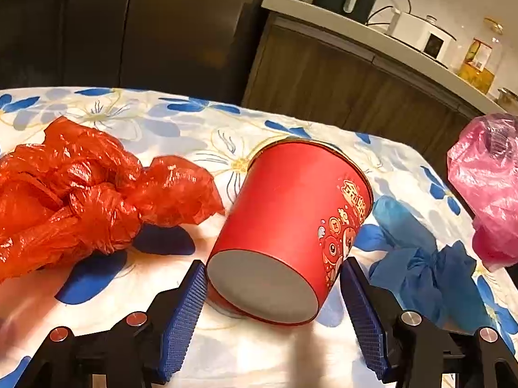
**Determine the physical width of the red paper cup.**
Best guess: 5.4 cm.

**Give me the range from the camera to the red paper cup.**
The camera is 11.8 cm from the red paper cup.

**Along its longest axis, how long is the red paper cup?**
About 9.5 cm.

